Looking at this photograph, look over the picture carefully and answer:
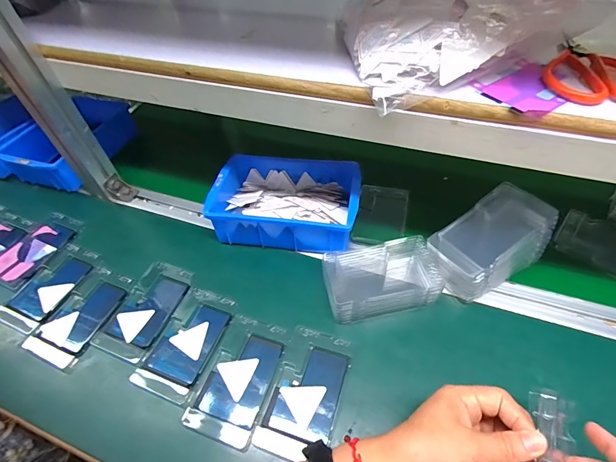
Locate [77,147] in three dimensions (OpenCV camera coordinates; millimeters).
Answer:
(-328, -119, 503)

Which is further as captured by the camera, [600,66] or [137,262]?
[137,262]

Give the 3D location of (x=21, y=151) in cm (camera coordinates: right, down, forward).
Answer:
(-49.0, -13.5, 60.3)

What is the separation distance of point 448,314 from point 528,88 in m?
0.247

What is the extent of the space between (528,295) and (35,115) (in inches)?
26.00

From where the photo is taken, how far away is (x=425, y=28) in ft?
0.975

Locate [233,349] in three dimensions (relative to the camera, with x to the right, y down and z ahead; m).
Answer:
(-0.084, 0.135, 0.400)

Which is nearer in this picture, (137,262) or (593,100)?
(593,100)

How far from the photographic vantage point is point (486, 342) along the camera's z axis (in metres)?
0.385

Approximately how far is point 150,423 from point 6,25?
1.473 feet

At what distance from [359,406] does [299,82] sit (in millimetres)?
327

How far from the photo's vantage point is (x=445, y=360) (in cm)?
38.1

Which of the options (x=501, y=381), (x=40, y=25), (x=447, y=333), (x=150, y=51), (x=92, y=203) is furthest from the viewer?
(x=150, y=51)

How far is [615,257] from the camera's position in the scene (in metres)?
0.475

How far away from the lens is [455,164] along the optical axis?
890 mm

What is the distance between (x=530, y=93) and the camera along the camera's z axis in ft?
0.988

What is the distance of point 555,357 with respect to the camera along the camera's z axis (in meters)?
0.384

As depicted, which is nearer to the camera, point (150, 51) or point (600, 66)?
point (600, 66)

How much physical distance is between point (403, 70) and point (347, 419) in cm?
33.2

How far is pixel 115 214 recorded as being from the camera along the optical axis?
1.822ft

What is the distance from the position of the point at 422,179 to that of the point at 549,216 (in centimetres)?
56.6

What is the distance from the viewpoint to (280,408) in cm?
35.9

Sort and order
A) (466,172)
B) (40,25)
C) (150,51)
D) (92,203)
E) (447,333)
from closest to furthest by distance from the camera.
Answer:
(447,333) < (40,25) < (92,203) < (150,51) < (466,172)
